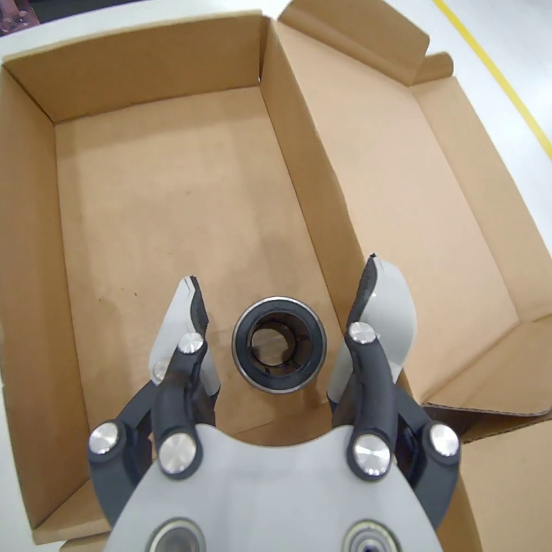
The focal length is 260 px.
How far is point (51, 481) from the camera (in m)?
0.133
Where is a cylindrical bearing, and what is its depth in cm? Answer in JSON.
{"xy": [279, 338], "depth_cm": 20.4}
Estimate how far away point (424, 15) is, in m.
1.301
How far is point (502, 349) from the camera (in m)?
0.193
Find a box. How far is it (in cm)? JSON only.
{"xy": [250, 154], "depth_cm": 24.0}
